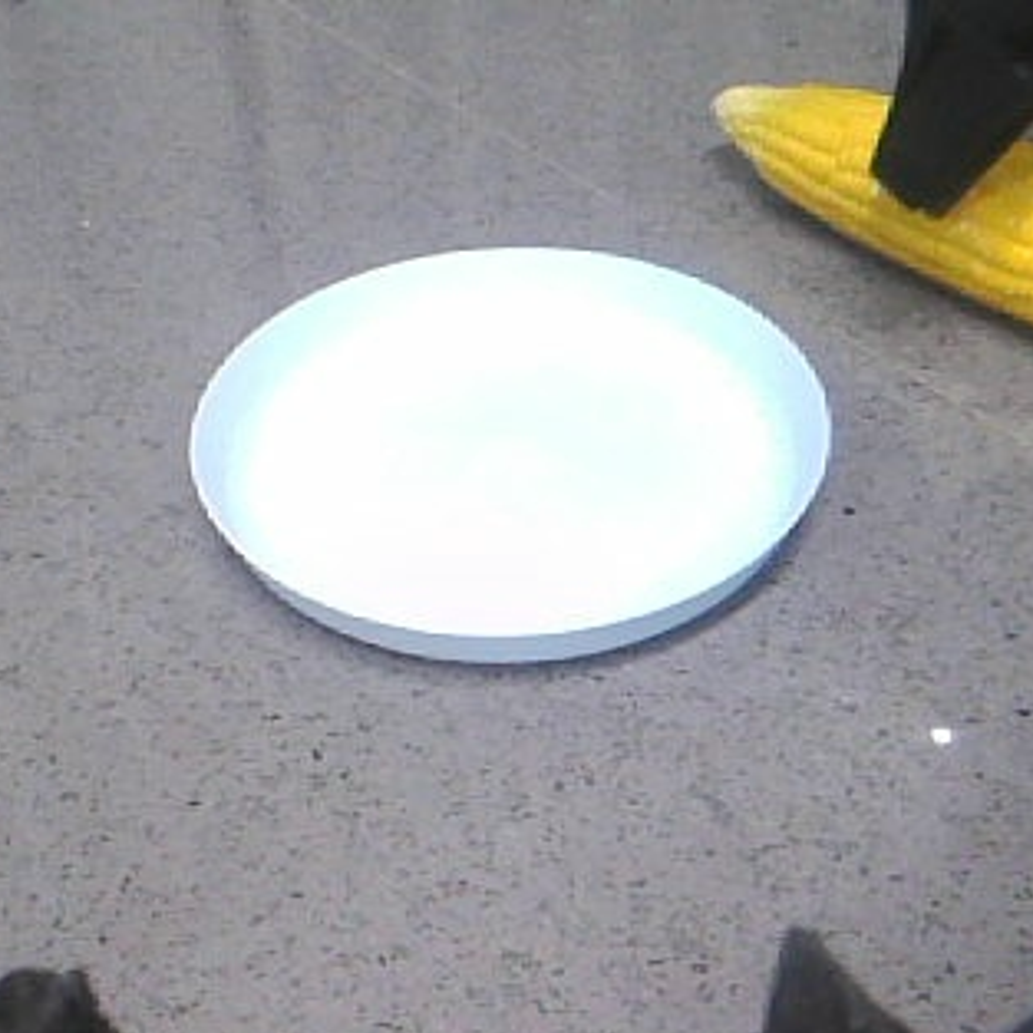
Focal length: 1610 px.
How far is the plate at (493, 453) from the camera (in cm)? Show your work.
Physical span ≈ 17.9 cm
Edges: (193, 455), (826, 455)
Apparent span = 826 − 193 = 633 px
Distance from the camera = focal length × physical span ÷ apparent span = 1610 × 17.9 ÷ 633 = 45.5 cm
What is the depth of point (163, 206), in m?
0.604
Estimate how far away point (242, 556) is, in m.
0.431
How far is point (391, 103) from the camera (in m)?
0.650
